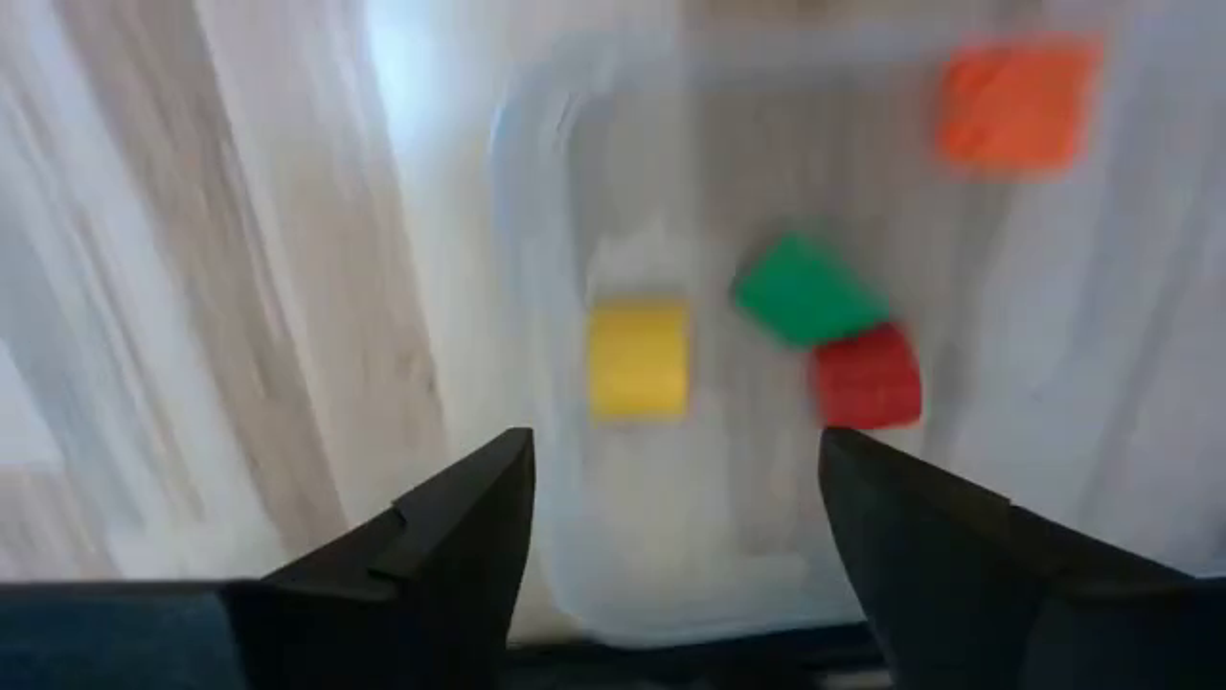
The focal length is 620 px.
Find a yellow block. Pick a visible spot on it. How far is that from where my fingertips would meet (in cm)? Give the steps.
Where the fingertips would meet: at (676, 459), depth ≈ 11.0 cm
Yellow block: at (638, 359), depth ≈ 19.5 cm
Ahead = object depth − fingertip depth = 19.5 − 11.0 = 8.5 cm
Right of the fingertips ≈ -0.4 cm
Down from the fingertips ≈ -1.6 cm
Distance = √(ahead² + right² + down²) = √(8.5² + (-0.4)² + (-1.6)²) = 8.7 cm
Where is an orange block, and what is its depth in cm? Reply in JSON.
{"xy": [1014, 100], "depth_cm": 15.8}
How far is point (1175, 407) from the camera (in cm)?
24.5
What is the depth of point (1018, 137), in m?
0.160
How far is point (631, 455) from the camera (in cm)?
23.3
